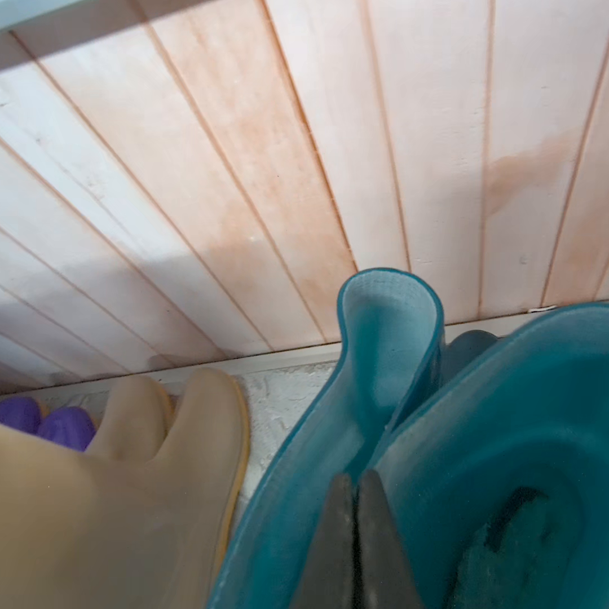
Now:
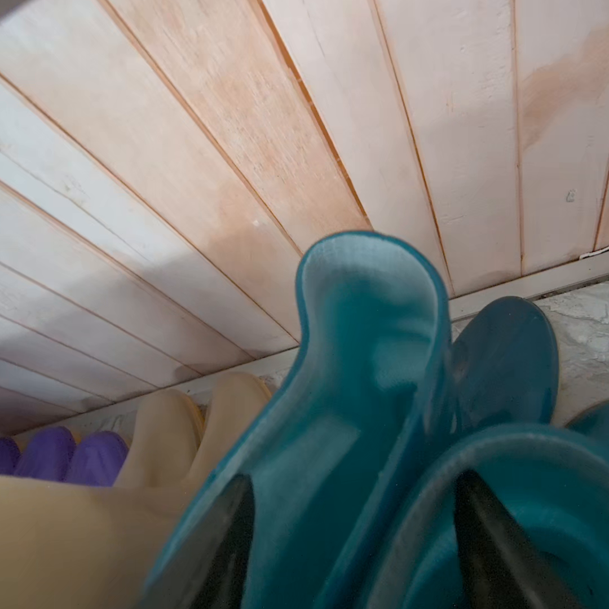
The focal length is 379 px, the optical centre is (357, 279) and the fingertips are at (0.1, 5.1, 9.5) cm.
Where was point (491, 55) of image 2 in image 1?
[467, 141]
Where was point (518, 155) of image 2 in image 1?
[483, 220]
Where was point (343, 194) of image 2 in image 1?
[332, 227]
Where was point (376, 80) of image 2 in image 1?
[373, 144]
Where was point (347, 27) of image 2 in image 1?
[355, 102]
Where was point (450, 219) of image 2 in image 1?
[421, 262]
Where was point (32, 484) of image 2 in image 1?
[37, 440]
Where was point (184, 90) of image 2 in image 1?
[212, 124]
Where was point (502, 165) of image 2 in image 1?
[469, 225]
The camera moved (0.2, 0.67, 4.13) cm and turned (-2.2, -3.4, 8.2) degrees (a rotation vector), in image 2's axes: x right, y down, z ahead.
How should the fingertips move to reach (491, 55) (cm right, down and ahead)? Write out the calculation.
In image 1: (467, 141)
Lens distortion: small
Corrected for the turn = (467, 141) rotated by (2.2, 3.4, -8.2) degrees = (471, 105)
Parallax in y = 105 - 55 = 50 px
Pixels from centre = 105 - 279 = -174 px
Depth = (focal length * move down - pixels from centre * move ahead) / parallax = (379 * 0.67 - (-174) * 4.13) / 50 = (253.93 - (-718.62)) / 50 = 972.55 / 50 = 19.5 cm
Right of the camera ≈ 6.9 cm
Down from the camera ≈ -10.8 cm
From the fingertips = (right, down, depth) - fingertips = (6.9, -10.8, 19.5) - (0.1, 5.1, 9.5) = (6.8, -15.9, 10.0) cm
Is that point where the fingertips would close? no
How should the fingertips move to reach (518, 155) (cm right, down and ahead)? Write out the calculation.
In image 1: (483, 220)
Lens distortion: small, but non-square pixels can throw off triangulation
Depth ≈ 26.0 cm
Right of the camera ≈ 11.1 cm
Down from the camera ≈ -7.9 cm
From the fingertips = (right, down, depth) - fingertips = (11.1, -7.9, 26.0) - (0.1, 5.1, 9.5) = (11.0, -13.0, 16.5) cm
Is that point where the fingertips would close? no
